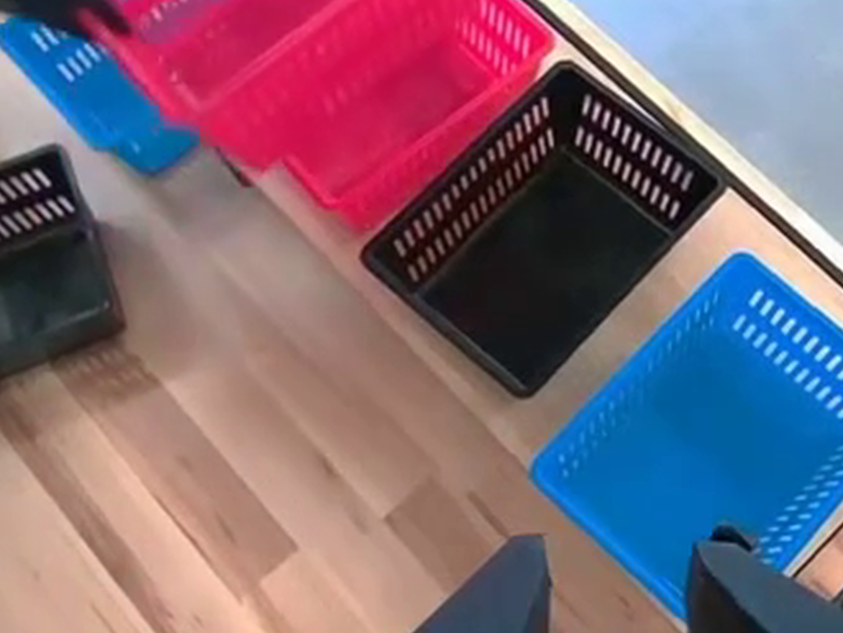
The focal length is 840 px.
Q1. Where in the image can you see a blue basket?
A1. [736, 436]

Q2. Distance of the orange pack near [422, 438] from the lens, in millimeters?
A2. Not in frame

Q3. Where in the image can you see a black basket?
A3. [541, 231]

